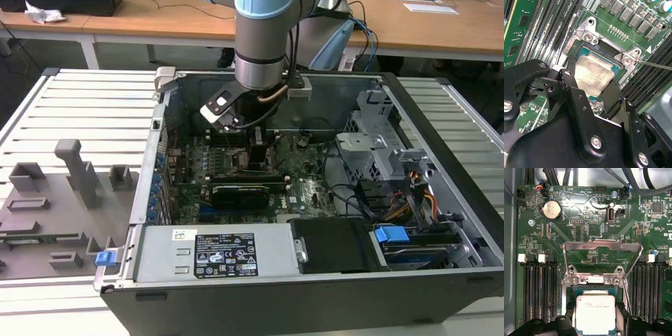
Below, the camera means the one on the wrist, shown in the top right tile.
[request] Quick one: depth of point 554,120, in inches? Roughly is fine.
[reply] 3 inches.
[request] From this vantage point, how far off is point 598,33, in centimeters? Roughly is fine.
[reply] Around 14 centimeters.
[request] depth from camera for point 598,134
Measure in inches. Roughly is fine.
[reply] The camera is 3 inches from point 598,134.
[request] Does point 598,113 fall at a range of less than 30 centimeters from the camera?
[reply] yes
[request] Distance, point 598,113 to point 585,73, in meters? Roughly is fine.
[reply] I get 0.07 meters.
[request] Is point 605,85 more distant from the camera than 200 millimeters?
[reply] no
